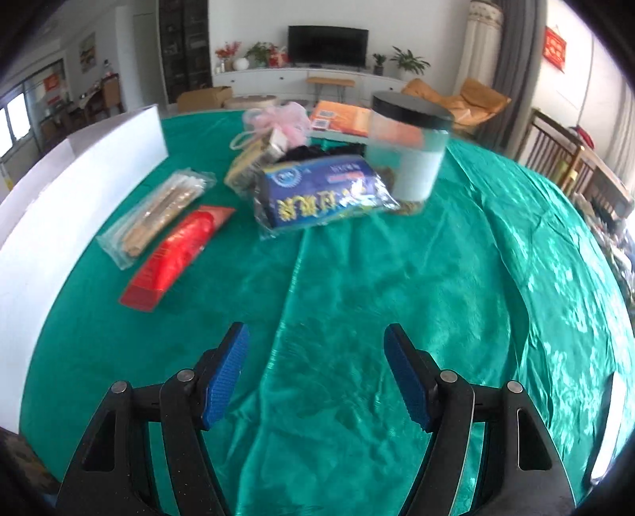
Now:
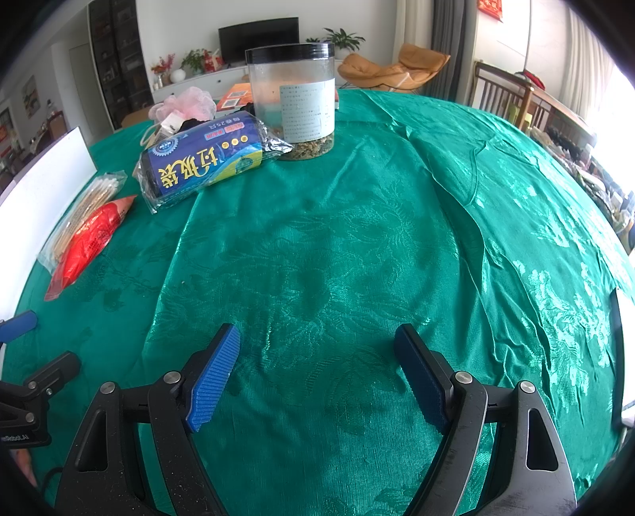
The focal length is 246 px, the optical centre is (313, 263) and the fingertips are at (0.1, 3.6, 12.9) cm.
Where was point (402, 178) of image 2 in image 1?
[478, 253]
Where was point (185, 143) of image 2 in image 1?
[307, 180]
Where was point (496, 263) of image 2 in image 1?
[532, 344]
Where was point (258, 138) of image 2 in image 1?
[374, 192]
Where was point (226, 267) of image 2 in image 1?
[343, 317]
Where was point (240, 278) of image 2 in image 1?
[357, 331]
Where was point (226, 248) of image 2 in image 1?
[342, 298]
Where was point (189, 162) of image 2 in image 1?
[310, 200]
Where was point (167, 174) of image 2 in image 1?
[286, 207]
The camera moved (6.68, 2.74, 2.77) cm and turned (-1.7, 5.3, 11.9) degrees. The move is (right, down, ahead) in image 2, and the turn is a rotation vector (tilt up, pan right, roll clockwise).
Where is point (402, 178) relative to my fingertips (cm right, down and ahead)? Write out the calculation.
In image 1: (478, 253)
Lens distortion: too large to triangulate
Estimated depth ≈ 20.3 cm
Right of the camera ≈ 8.0 cm
Down from the camera ≈ -7.7 cm
Offset = (right, down, depth) - fingertips = (8.0, -7.7, 20.3) - (0.1, 3.6, 12.9) = (7.9, -11.3, 7.4) cm
Between the fingers? no
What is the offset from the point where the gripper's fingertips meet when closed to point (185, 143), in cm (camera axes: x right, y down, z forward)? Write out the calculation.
In image 1: (307, 180)
Lens distortion: too large to triangulate
Estimated depth ≈ 16.2 cm
Right of the camera ≈ -10.4 cm
Down from the camera ≈ -9.6 cm
Offset = (right, down, depth) - fingertips = (-10.4, -9.6, 16.2) - (0.1, 3.6, 12.9) = (-10.5, -13.2, 3.3) cm
Between the fingers? no
